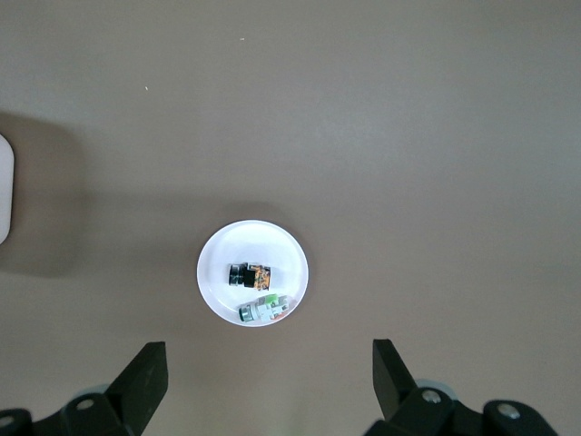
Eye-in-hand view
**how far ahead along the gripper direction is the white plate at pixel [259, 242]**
About 42.4 cm

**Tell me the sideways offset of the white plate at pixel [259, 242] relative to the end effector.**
Left 4.1 cm

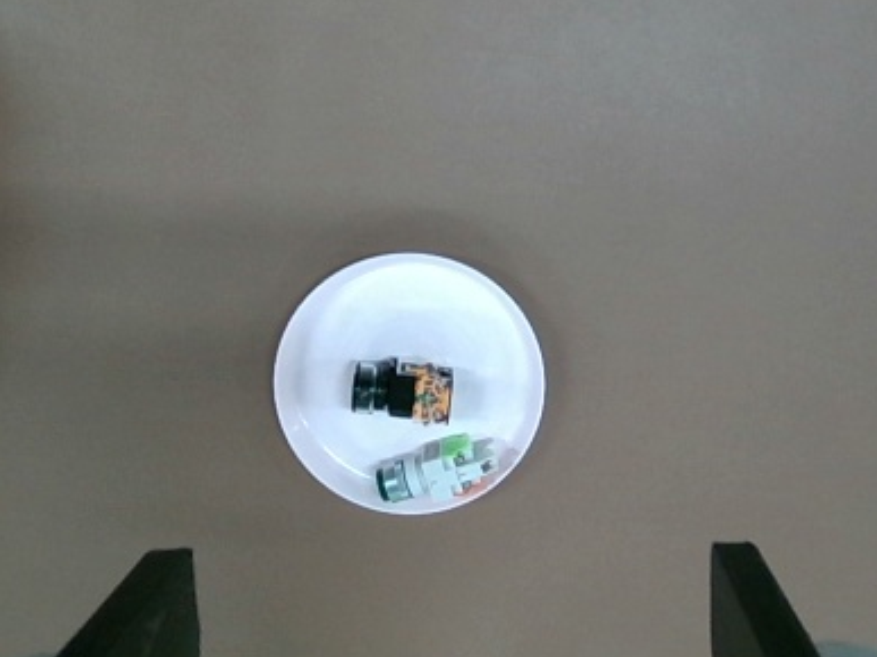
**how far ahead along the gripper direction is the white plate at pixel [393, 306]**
About 43.9 cm

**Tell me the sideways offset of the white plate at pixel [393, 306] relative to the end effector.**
Left 6.5 cm

